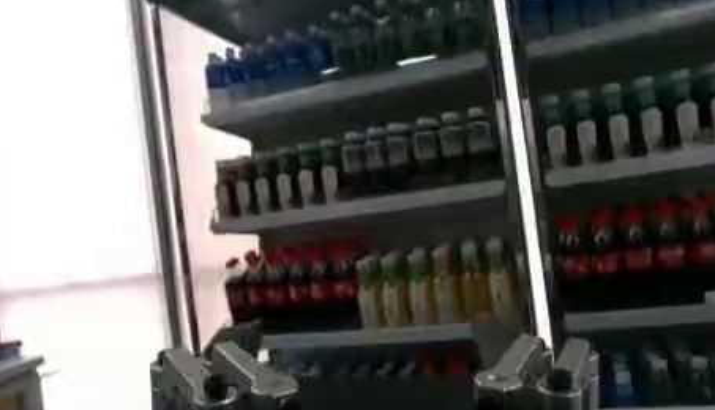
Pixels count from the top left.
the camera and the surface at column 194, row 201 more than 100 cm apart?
Yes
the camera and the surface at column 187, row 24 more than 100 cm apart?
Yes
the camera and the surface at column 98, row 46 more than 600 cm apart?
No
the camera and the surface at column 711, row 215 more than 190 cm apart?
No
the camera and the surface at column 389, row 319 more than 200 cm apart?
No
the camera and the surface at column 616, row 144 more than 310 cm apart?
No
